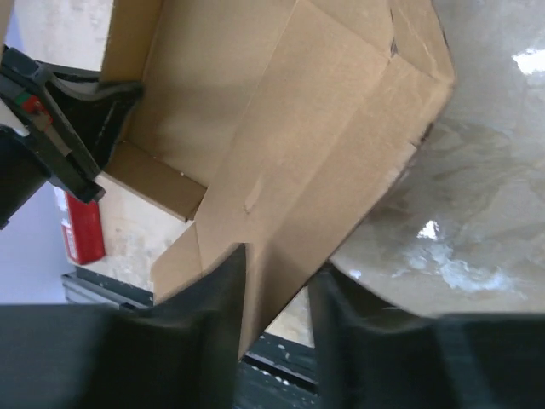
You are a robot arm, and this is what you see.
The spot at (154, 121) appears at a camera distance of 11.2 in.
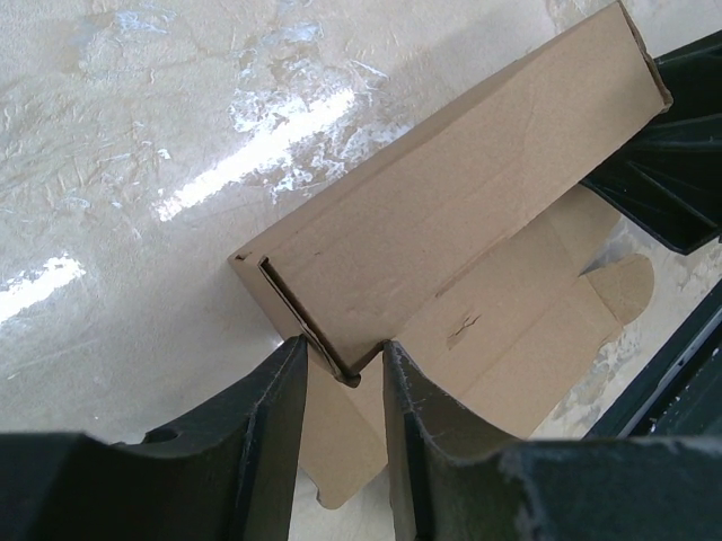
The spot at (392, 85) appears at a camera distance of 9.3 in.
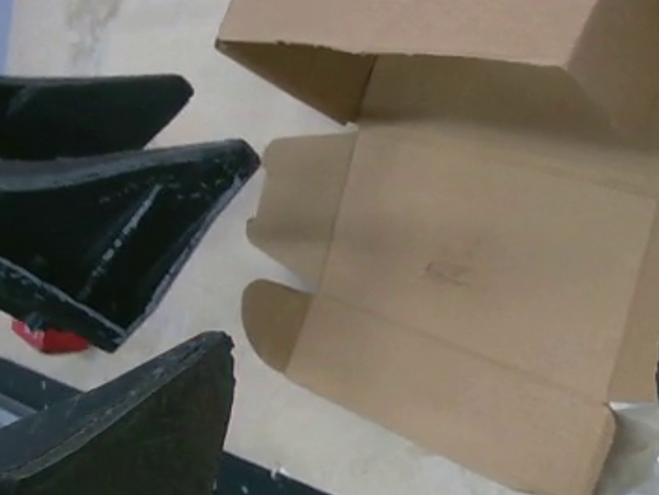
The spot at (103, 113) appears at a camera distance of 13.3 in.
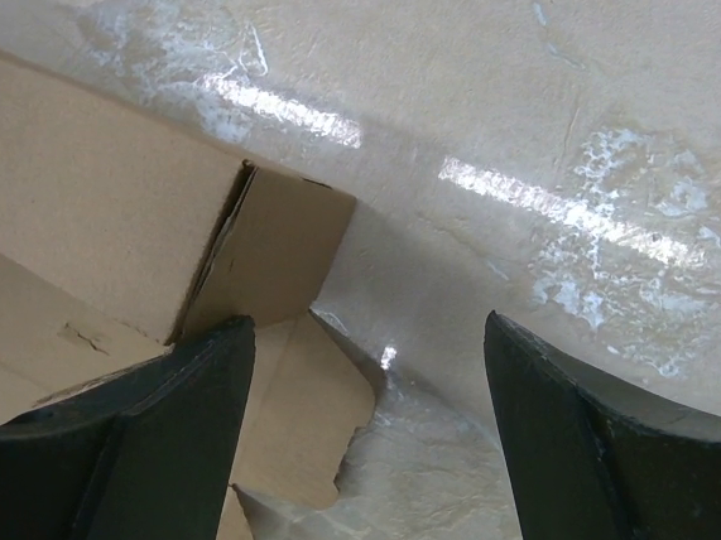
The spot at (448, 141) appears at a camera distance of 7.7 in.
